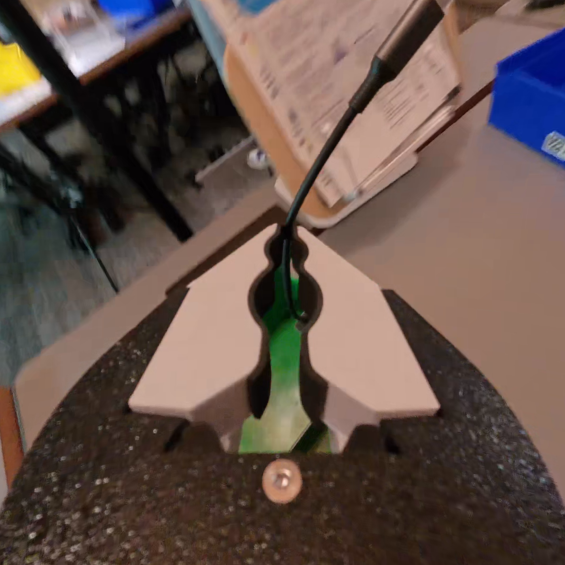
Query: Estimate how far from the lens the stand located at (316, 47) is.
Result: 13.5 in
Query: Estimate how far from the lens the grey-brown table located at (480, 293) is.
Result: 16.5 in
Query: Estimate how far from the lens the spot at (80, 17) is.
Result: 47.1 in
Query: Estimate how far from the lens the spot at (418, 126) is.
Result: 17.0 in
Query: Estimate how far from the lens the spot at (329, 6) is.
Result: 13.2 in
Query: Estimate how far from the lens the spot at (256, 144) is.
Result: 72.3 in
